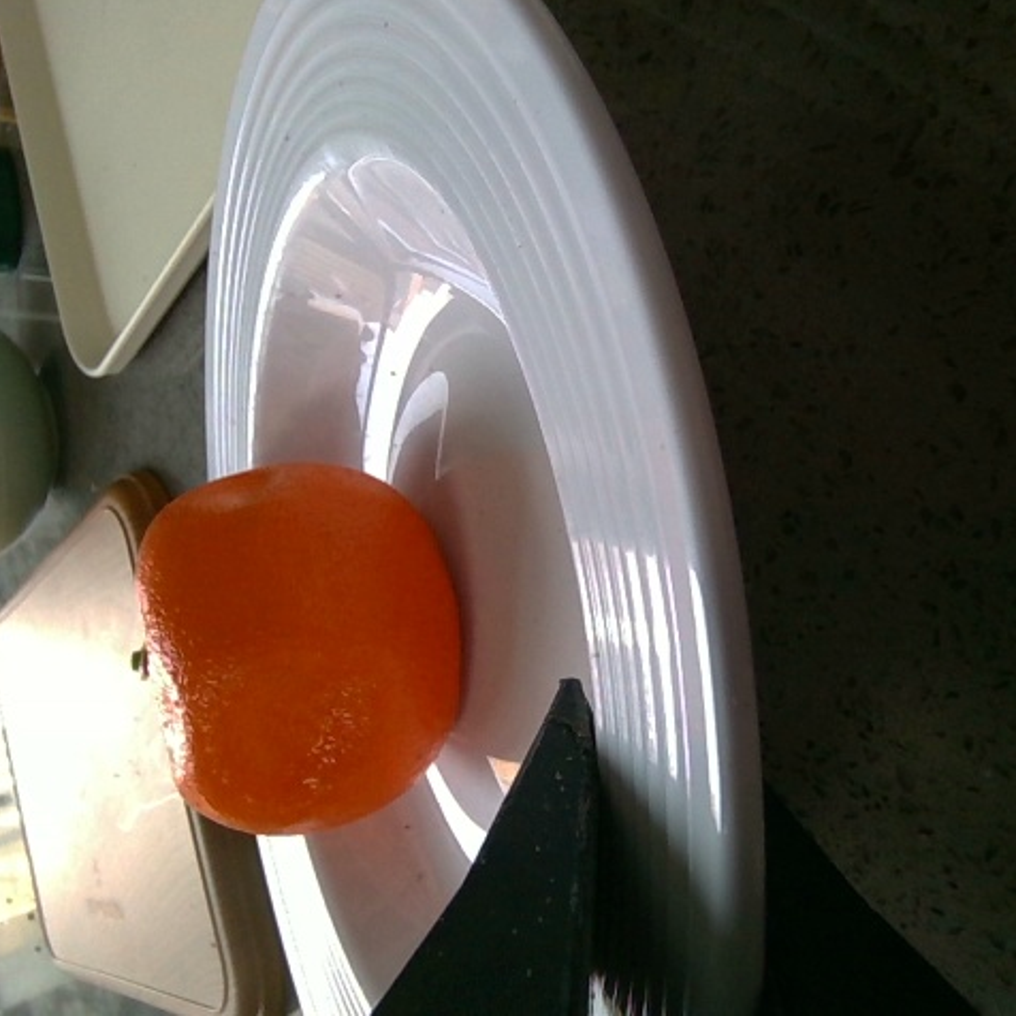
Hey, how wide's the orange, in cm? No need to be exact. Reply in plain English.
Answer: The orange is roughly 5cm across.
I want to know how far the orange is from the camera. Report lengths in cm. No need to be exact. Reply in plain English.
Answer: From where the picture was taken, the orange is about 14cm away.
